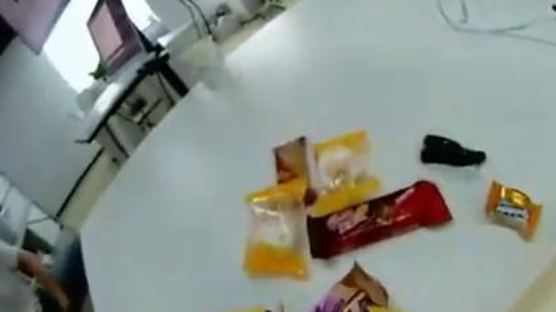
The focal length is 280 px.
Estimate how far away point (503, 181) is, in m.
0.166
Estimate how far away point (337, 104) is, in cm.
29.2
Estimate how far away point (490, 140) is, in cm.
19.0
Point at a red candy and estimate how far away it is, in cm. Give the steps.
Location: (402, 210)
Edge pixels: (309, 239), (443, 198)
Size in pixels = sqrt((443 - 309)^2 + (239 - 198)^2) = 140 px
True size: about 9.4 cm
Distance = focal length * true size / size in pixels = 280 * 9.4 / 140 = 18.8 cm
